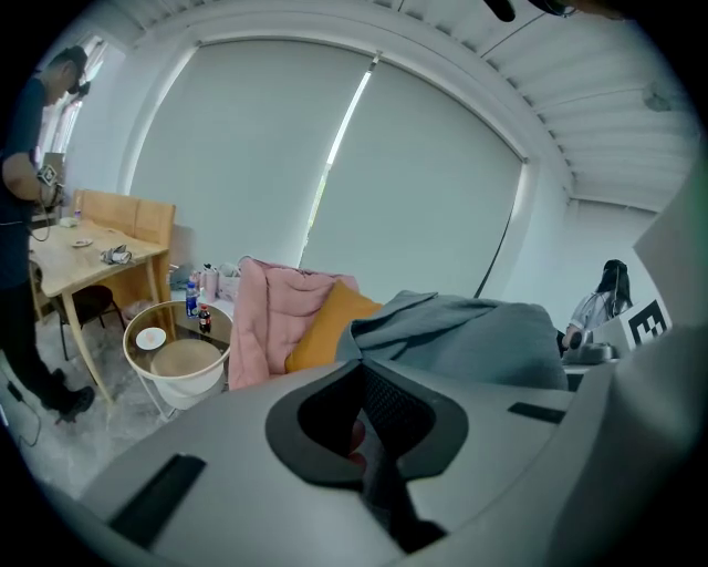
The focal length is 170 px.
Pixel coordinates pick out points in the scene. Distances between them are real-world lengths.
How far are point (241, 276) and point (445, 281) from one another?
1560 mm

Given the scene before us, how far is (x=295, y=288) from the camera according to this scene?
2.677 feet

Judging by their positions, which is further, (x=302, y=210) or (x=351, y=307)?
(x=302, y=210)

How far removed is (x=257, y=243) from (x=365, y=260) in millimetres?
791

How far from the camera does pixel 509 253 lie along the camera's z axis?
137.8 centimetres

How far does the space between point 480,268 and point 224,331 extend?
2.195 meters

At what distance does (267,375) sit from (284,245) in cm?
86.4

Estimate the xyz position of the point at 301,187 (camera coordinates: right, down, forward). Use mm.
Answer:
(-356, -626, 998)

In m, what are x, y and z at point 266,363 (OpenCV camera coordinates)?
(-0.347, 0.321, 0.568)

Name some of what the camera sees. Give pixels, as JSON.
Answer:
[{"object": "cloth", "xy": [466, 339]}]

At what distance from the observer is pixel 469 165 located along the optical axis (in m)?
1.097

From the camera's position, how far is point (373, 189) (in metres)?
1.041

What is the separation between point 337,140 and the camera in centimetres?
90.5

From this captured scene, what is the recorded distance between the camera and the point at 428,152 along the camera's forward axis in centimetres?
100.7

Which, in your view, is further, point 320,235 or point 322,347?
point 320,235

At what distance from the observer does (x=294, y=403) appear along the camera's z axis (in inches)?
2.27

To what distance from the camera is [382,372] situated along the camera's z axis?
0.087 m
